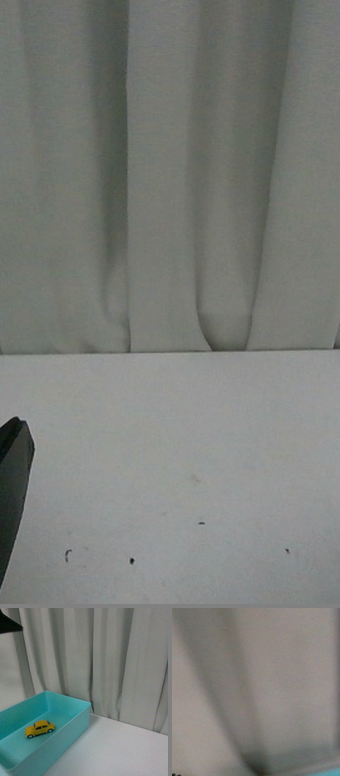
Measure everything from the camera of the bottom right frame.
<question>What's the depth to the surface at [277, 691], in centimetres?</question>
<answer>35.3 centimetres from the camera.</answer>
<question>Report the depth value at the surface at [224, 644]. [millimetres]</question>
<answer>The depth is 306 millimetres.</answer>
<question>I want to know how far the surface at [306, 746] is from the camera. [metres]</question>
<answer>About 0.442 metres.</answer>
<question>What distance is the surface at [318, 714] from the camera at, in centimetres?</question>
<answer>Maybe 38.7 centimetres.</answer>
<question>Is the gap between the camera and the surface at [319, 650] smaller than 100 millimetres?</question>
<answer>Nope</answer>
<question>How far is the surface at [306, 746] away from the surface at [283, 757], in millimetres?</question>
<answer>Approximately 41 millimetres.</answer>
